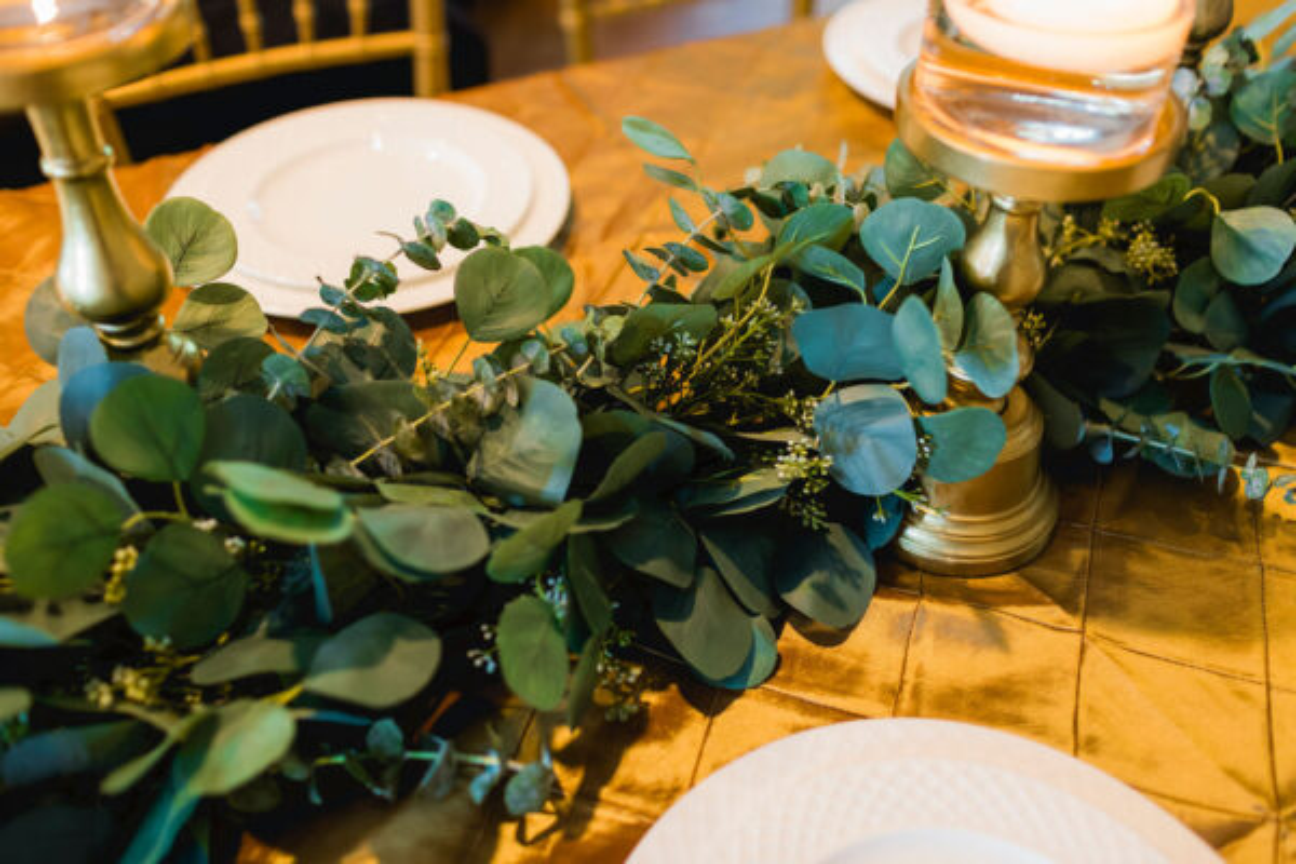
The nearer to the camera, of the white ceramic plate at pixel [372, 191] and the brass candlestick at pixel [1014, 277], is the brass candlestick.
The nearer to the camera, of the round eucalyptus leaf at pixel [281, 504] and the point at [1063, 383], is the round eucalyptus leaf at pixel [281, 504].
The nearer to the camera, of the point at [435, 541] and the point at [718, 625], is the point at [435, 541].
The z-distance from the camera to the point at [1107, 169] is 59 cm.
